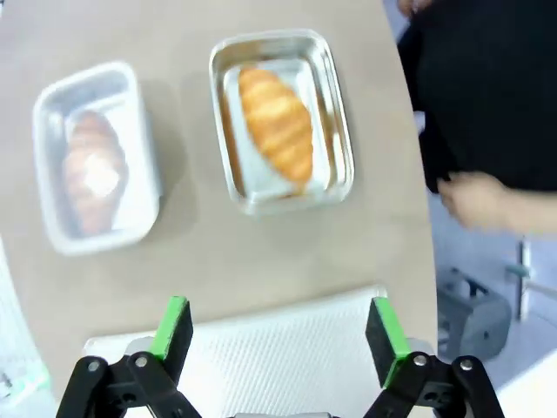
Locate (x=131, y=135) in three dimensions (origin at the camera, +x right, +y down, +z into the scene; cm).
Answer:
(-17.3, -9.4, 33.4)

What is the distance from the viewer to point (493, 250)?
137.5cm

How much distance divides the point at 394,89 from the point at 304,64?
0.12 metres

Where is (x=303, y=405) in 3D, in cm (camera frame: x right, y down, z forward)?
(3.4, 26.8, 39.0)

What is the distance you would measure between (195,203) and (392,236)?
0.800 feet

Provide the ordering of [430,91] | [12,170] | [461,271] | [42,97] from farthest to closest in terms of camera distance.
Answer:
[461,271] > [430,91] > [12,170] > [42,97]

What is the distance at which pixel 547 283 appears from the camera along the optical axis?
4.765ft

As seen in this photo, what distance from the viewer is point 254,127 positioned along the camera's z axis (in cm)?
31.8

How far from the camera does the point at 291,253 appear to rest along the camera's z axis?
0.37m

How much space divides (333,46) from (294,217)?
0.722ft

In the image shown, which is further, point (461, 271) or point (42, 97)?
point (461, 271)

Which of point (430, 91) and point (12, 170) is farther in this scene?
point (430, 91)

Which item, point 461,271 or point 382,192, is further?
point 461,271

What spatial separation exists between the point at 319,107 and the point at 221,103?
112 mm

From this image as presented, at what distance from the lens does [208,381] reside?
0.37 metres

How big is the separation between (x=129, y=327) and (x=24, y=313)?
180 mm

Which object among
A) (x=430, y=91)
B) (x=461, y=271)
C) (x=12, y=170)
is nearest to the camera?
(x=12, y=170)

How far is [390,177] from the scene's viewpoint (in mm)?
375

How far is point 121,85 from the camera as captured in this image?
313 millimetres

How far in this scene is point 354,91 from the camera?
1.184ft

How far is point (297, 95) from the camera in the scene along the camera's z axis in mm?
315

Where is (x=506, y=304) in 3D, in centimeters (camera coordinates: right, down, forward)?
(84.7, 33.2, 93.1)

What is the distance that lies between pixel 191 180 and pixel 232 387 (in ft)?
0.90
